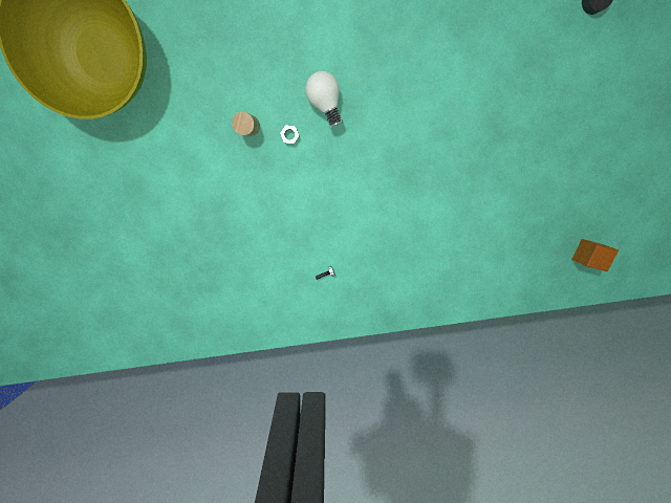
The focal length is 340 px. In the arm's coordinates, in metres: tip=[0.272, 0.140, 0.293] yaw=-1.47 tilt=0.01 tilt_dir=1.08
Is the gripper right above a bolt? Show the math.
Bolt: at (326, 274)
Going straight down, the gripper lands at: (325, 221)
Offset right in the picture: about 0.002 m
Offset up in the picture: about -0.070 m
Picture right, in the arm's axes = (cos(yaw), sin(yaw)) = (cos(-1.47), sin(-1.47)) = (0.101, -0.995)
Picture up, in the arm's axes = (-sin(yaw), cos(yaw)) = (0.995, 0.101)
Move = offset right * picture right + offset up * picture up = 0.002 * (0.101, -0.995) + (-0.070) * (0.995, 0.101) = (-0.069, -0.009) m
Target = tip + move = (0.272, 0.140) + (-0.069, -0.009) = (0.203, 0.131) m
Length of the move = sqrt((-0.069)^2 + (-0.009)^2) = 0.070 m
Lined up (within 0.02 m)? 0.070 >= 0.02, so no
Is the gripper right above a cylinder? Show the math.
Cylinder: at (245, 124)
Going straight down, the gripper lands at: (325, 221)
Offset right in the picture: about -0.087 m
Offset up in the picture: about 0.114 m
Picture right, in the arm's axes = (cos(yaw), sin(yaw)) = (cos(-1.47), sin(-1.47)) = (0.101, -0.995)
Picture up, in the arm's axes = (-sin(yaw), cos(yaw)) = (0.995, 0.101)
Move = offset right * picture right + offset up * picture up = -0.087 * (0.101, -0.995) + 0.114 * (0.995, 0.101) = (0.105, 0.098) m
Target = tip + move = (0.272, 0.140) + (0.105, 0.098) = (0.377, 0.238) m
Length of the move = sqrt(0.105^2 + 0.098^2) = 0.144 m
Lined up (within 0.02 m)? 0.144 >= 0.02, so no
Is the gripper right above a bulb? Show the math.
Bulb: at (324, 95)
Going straight down, the gripper lands at: (325, 221)
Offset right in the picture: about -0.001 m
Offset up in the picture: about 0.144 m
Picture right, in the arm's axes = (cos(yaw), sin(yaw)) = (cos(-1.47), sin(-1.47)) = (0.101, -0.995)
Picture up, in the arm's axes = (-sin(yaw), cos(yaw)) = (0.995, 0.101)
Move = offset right * picture right + offset up * picture up = -0.001 * (0.101, -0.995) + 0.144 * (0.995, 0.101) = (0.143, 0.016) m
Target = tip + move = (0.272, 0.140) + (0.143, 0.016) = (0.415, 0.156) m
Length of the move = sqrt(0.143^2 + 0.016^2) = 0.144 m
Lined up (within 0.02 m)? 0.144 >= 0.02, so no
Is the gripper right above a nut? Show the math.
Nut: at (284, 131)
Going straight down, the gripper lands at: (325, 221)
Offset right in the picture: about -0.047 m
Offset up in the picture: about 0.108 m
Picture right, in the arm's axes = (cos(yaw), sin(yaw)) = (cos(-1.47), sin(-1.47)) = (0.101, -0.995)
Picture up, in the arm's axes = (-sin(yaw), cos(yaw)) = (0.995, 0.101)
Move = offset right * picture right + offset up * picture up = -0.047 * (0.101, -0.995) + 0.108 * (0.995, 0.101) = (0.103, 0.058) m
Target = tip + move = (0.272, 0.140) + (0.103, 0.058) = (0.375, 0.198) m
Length of the move = sqrt(0.103^2 + 0.058^2) = 0.118 m
Lined up (within 0.02 m)? 0.118 >= 0.02, so no
